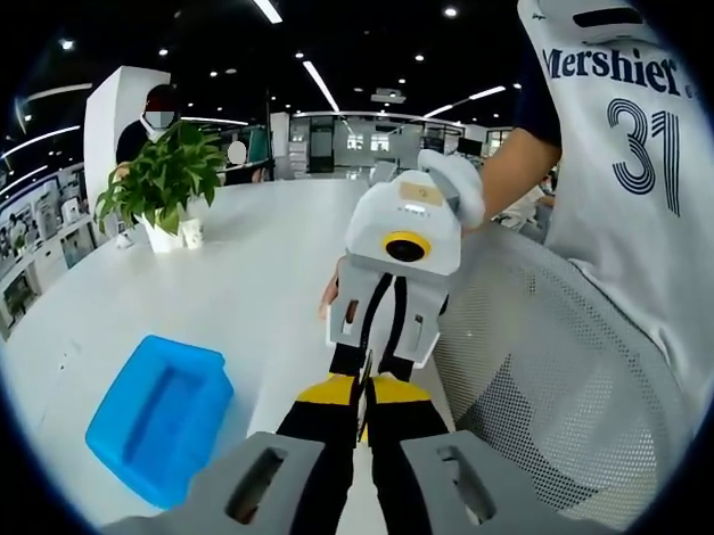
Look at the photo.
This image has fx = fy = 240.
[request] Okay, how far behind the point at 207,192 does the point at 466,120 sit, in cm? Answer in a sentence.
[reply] The point at 466,120 is 402.8 cm farther back.
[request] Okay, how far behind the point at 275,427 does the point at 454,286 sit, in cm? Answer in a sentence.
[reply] The point at 454,286 is 12.3 cm farther back.
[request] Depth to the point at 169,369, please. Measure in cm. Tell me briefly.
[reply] Approximately 20.7 cm.
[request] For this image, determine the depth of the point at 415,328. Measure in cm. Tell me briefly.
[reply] Somewhere near 16.3 cm.
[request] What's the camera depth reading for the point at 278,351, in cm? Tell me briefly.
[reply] 26.9 cm, roughly.
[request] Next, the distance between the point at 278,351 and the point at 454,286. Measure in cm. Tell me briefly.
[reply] About 24.1 cm apart.
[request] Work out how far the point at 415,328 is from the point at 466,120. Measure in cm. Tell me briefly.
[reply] Around 622.8 cm.
